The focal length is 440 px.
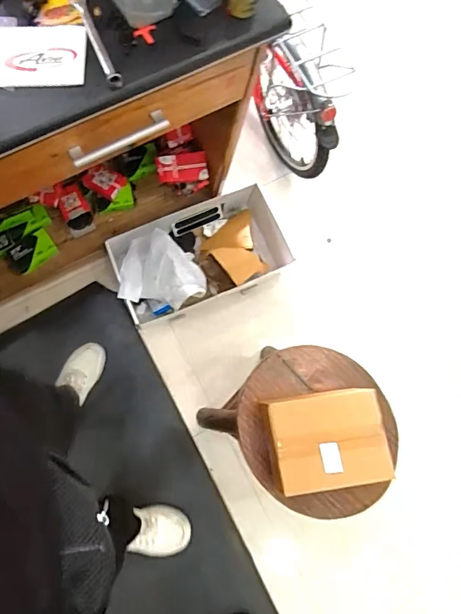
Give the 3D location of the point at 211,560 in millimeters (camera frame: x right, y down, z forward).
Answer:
(-73, 685, 1396)

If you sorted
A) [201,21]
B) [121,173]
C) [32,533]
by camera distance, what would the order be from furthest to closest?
[121,173], [201,21], [32,533]

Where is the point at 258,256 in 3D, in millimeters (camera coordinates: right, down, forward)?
(77, -167, 1347)

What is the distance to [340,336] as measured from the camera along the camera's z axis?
172.6 cm

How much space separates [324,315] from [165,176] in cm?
81.5

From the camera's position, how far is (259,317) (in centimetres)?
146.5

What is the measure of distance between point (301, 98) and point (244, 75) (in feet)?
1.983

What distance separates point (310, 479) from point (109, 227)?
0.877 meters

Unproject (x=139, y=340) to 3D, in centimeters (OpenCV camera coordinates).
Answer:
(-30.6, 9.4, 144.8)

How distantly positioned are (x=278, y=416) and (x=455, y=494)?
92.6cm

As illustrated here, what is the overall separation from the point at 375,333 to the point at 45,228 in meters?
1.223

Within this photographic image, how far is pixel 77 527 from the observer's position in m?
0.435

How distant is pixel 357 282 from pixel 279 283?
1.174ft

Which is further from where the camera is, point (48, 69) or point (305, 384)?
point (305, 384)

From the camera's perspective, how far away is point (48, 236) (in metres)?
1.272

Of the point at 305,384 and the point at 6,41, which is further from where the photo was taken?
the point at 305,384

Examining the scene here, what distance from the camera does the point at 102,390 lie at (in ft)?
4.637

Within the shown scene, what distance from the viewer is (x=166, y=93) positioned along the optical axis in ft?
2.238

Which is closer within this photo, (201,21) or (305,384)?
(201,21)

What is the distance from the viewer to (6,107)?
0.574 meters

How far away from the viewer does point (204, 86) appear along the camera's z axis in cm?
73.8

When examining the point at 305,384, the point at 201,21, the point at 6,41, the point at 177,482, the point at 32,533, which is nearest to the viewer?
the point at 32,533

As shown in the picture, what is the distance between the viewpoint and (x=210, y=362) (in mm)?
1469
